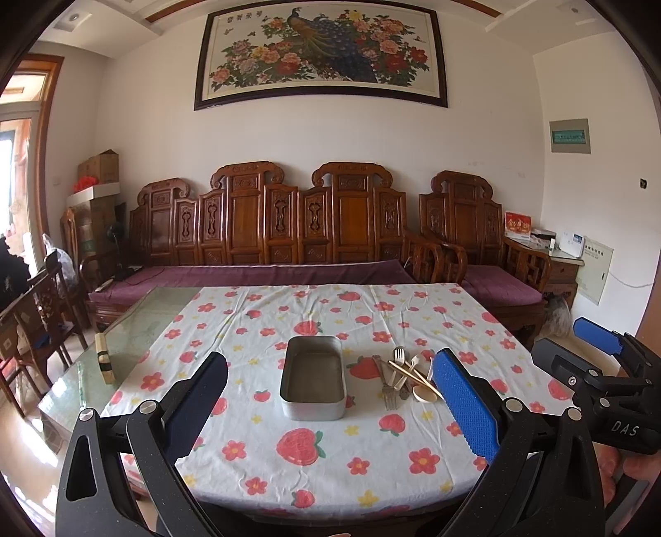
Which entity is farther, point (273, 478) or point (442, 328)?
point (442, 328)

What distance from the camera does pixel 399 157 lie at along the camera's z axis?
152.5 cm

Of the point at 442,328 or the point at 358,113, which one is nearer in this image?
the point at 442,328

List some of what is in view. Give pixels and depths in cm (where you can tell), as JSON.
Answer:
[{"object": "side cabinet", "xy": [558, 264]}, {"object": "small wooden block", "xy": [103, 359]}, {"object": "empty grey metal tin", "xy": [312, 378], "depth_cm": 53.0}, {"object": "carved wooden sofa", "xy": [289, 248], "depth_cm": 160.5}, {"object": "flowered tablecloth", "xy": [330, 462], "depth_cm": 33.6}]

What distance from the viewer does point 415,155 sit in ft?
4.978

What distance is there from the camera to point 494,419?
0.060 metres

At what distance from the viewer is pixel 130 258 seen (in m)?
1.571

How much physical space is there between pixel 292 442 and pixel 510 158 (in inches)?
88.54

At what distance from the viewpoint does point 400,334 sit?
2.250ft

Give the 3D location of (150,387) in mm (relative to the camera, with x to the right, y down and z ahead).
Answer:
(-419, 248, 445)

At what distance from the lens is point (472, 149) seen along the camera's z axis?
1475 mm

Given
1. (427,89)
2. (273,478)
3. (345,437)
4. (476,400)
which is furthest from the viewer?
(427,89)

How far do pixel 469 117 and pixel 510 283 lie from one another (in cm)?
124.5

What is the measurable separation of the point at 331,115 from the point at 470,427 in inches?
70.03

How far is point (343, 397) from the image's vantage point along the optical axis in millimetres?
477

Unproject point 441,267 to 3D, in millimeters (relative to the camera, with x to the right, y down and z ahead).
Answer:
(502, -60, 1070)

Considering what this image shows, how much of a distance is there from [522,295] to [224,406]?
144.1 centimetres

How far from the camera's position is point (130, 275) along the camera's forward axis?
1.400 metres
